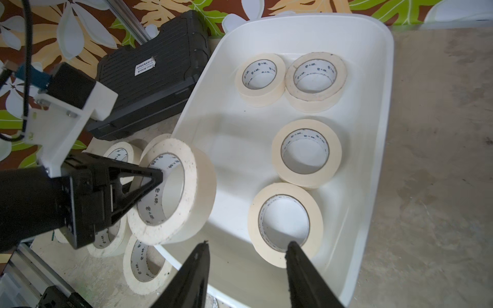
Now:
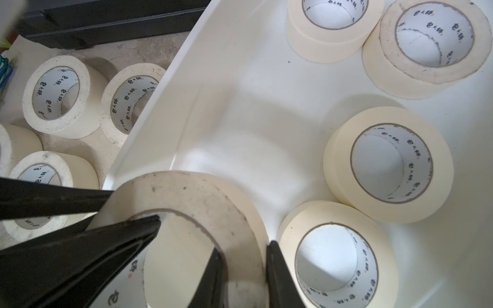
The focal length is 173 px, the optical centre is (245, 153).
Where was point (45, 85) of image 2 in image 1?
hidden
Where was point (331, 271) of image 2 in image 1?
[291, 233]
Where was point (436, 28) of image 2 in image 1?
[323, 70]
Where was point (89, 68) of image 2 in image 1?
[132, 145]
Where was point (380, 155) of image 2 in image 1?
[308, 149]
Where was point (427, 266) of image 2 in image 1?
[344, 208]
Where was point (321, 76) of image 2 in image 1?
[264, 113]
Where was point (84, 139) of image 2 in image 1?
hidden
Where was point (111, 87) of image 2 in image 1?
[145, 152]
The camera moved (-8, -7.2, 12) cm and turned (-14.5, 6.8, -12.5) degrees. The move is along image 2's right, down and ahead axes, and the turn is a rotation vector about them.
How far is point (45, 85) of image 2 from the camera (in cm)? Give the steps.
In image 1: hidden, so can't triangulate
Estimated depth: about 26.8 cm
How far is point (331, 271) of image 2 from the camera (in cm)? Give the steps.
In image 1: (291, 233)
Lens distortion: small, but non-square pixels can throw off triangulation
Estimated depth: about 20.3 cm
